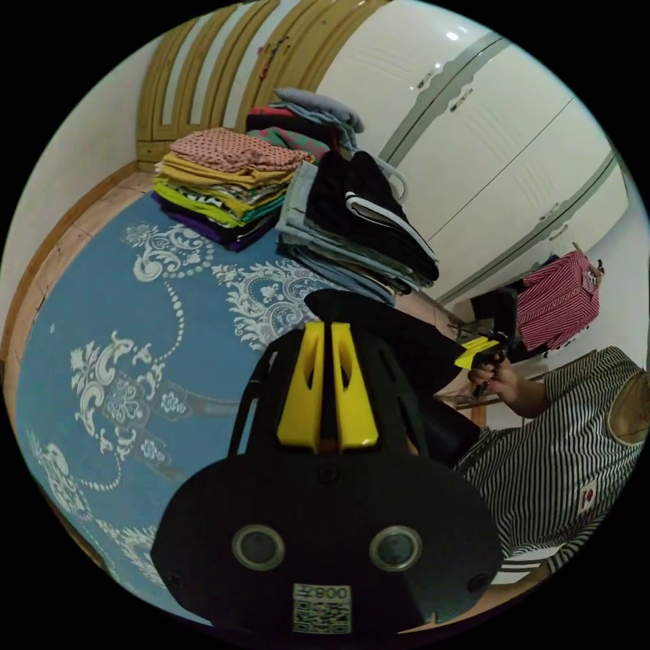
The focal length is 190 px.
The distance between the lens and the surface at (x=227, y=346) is 463 mm.
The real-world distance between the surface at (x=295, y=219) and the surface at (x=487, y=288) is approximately 2392 mm.
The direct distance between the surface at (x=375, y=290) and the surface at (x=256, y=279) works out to 422 mm.
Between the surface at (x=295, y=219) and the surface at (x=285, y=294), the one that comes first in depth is the surface at (x=295, y=219).
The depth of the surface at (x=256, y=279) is 576 mm.
